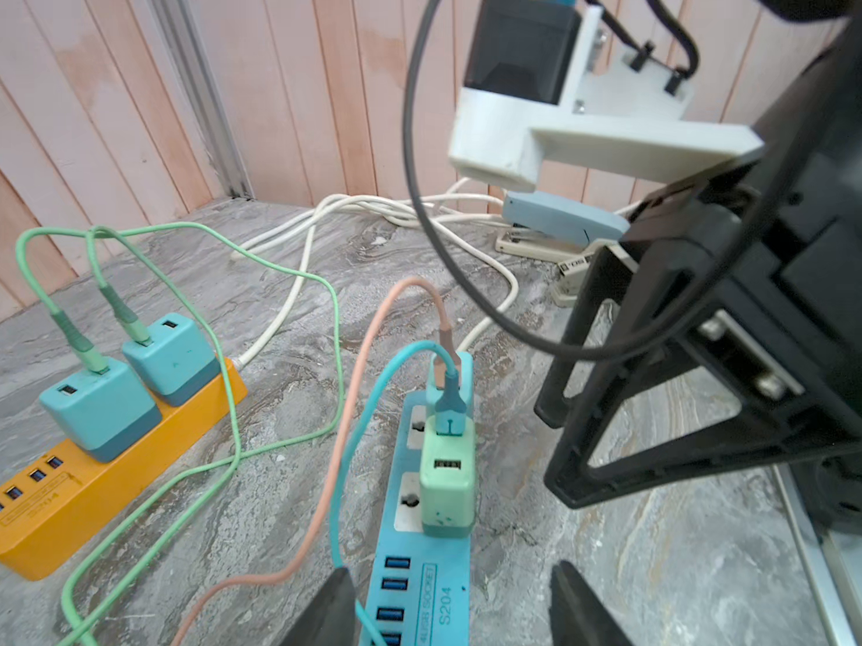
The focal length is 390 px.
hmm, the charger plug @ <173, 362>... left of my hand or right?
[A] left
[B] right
A

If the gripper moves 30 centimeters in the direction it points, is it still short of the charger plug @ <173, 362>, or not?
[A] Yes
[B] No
B

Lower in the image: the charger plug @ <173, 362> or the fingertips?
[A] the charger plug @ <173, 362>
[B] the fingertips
B

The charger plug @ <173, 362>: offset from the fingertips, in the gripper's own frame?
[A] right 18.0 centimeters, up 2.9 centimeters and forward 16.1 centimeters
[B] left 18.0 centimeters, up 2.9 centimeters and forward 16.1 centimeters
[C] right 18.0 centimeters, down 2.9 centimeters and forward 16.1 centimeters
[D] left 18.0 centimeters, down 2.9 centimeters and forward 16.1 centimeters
D

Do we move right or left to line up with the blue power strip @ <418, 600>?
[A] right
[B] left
B

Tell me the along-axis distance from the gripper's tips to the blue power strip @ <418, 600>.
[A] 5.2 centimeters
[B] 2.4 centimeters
A

